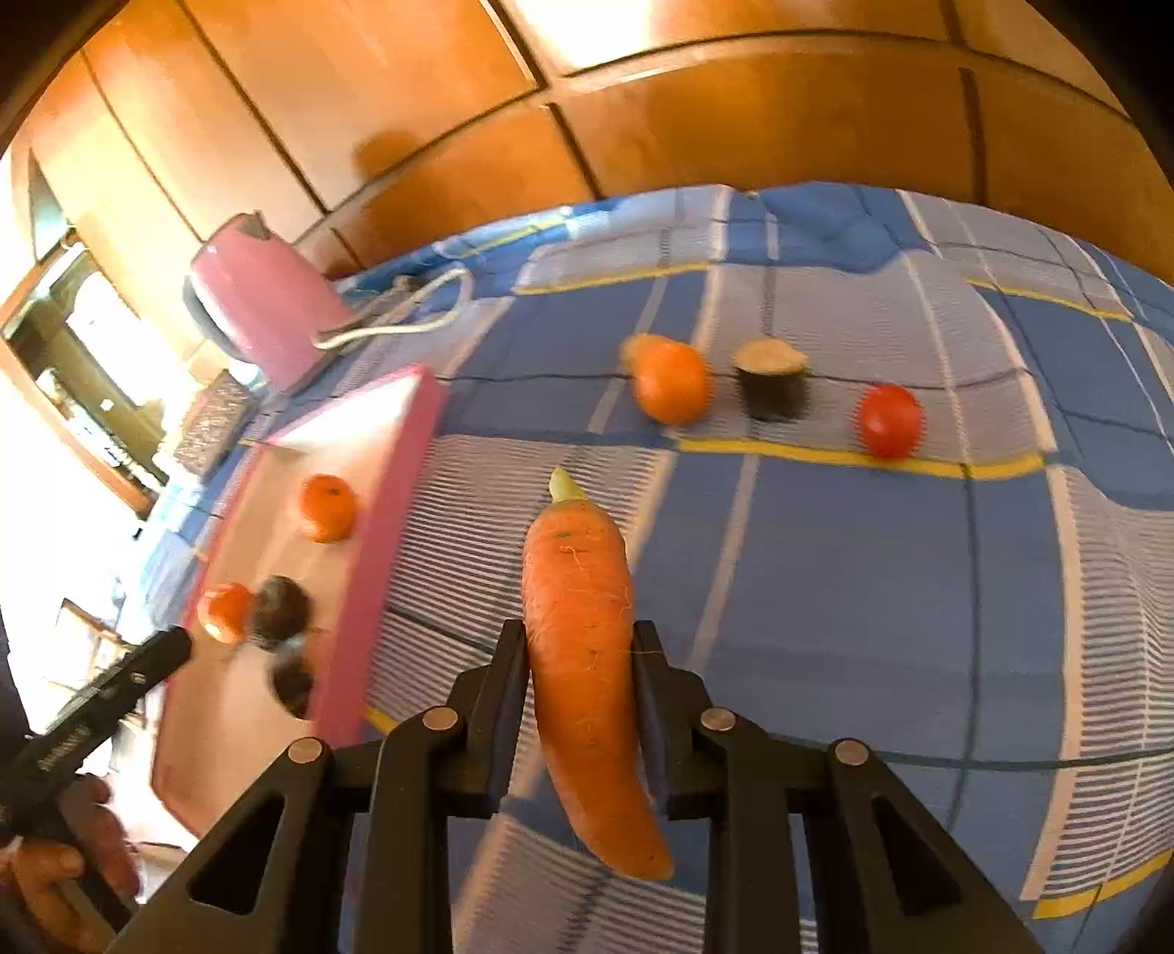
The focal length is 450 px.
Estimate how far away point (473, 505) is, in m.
0.213
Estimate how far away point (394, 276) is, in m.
0.517
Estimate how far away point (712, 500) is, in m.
0.167
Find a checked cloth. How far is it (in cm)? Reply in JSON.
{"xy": [916, 587], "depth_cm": 11.5}
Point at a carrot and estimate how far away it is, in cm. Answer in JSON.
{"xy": [582, 646], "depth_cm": 10.0}
